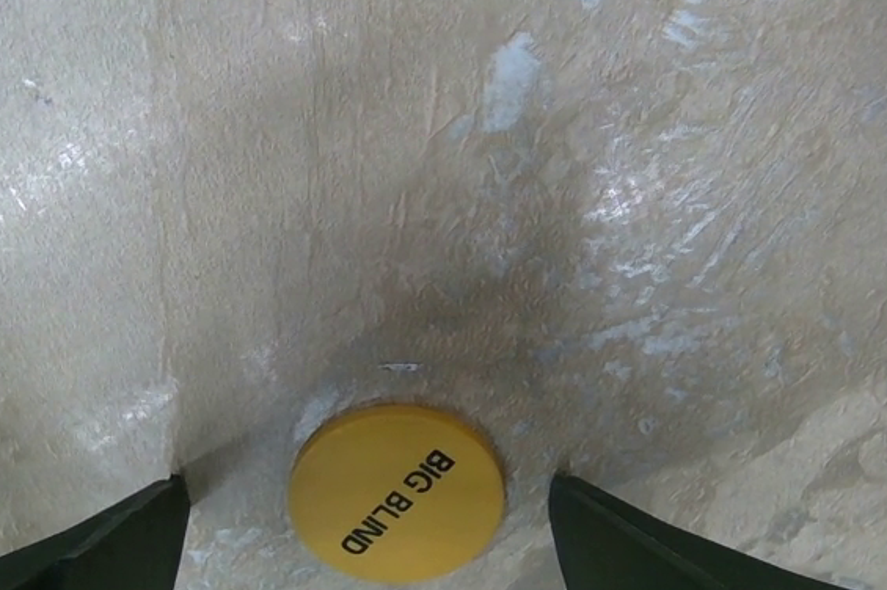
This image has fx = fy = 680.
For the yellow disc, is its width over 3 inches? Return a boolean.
false
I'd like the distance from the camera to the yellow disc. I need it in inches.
Roughly 5.8 inches.
